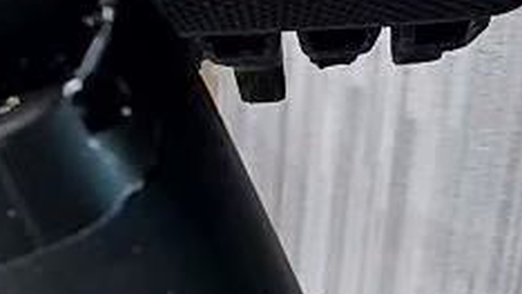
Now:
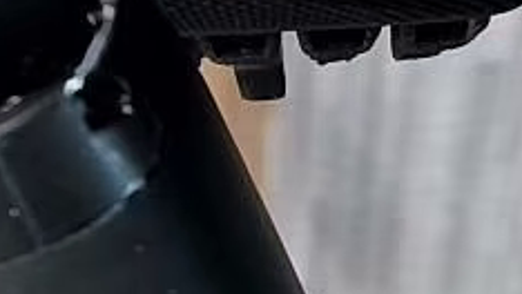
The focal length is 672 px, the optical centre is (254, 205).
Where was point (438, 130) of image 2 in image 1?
[324, 131]
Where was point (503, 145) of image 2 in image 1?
[365, 142]
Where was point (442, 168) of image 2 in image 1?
[329, 160]
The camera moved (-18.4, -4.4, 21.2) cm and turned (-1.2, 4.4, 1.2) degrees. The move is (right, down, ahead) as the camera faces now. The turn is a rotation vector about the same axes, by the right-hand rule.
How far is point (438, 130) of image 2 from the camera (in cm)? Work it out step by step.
Same point in image 1: (324, 131)
Lens distortion: small
Without the rotation = (324, 131) rotated by (1.2, -4.4, -1.2) degrees = (271, 116)
Parallax in x = 271 - 438 = -167 px
Pixels from centre = 271 - 254 = 17 px
Depth = (focal length * move right - pixels from centre * move ahead) / parallax = (672 * (-18.4) - 17 * 21.2) / (-167) = (-12364.8 - 360.4) / (-167) = -12725.2 / (-167) = 76.2 cm
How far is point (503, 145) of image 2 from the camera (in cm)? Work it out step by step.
Same point in image 1: (365, 142)
Lens distortion: small
Without the rotation = (365, 142) rotated by (1.2, -4.4, -1.2) degrees = (311, 127)
Parallax in x = 311 - 503 = -192 px
Pixels from centre = 311 - 254 = 57 px
Depth = (focal length * move right - pixels from centre * move ahead) / parallax = (672 * (-18.4) - 57 * 21.2) / (-192) = (-12364.8 - 1208.4) / (-192) = -13573.2 / (-192) = 70.7 cm
